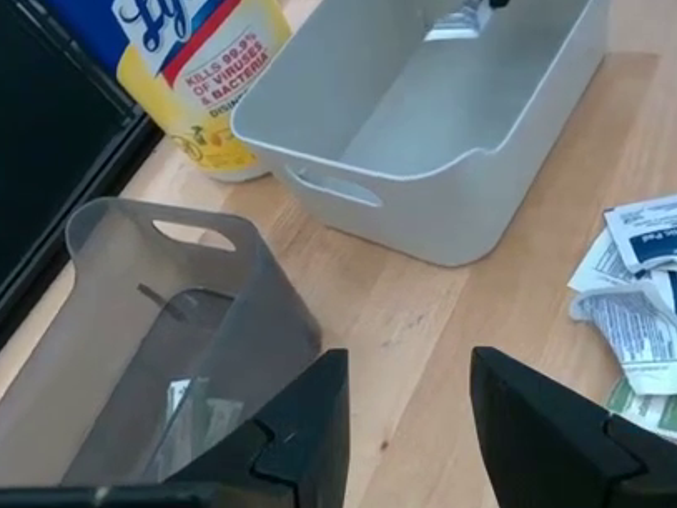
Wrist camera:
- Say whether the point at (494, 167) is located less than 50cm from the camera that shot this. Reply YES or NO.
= YES
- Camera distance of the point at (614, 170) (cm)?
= 26.8
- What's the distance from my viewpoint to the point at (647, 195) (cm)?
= 25.2
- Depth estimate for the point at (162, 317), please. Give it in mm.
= 340
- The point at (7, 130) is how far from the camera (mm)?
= 1804
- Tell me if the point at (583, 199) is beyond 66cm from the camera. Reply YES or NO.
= NO
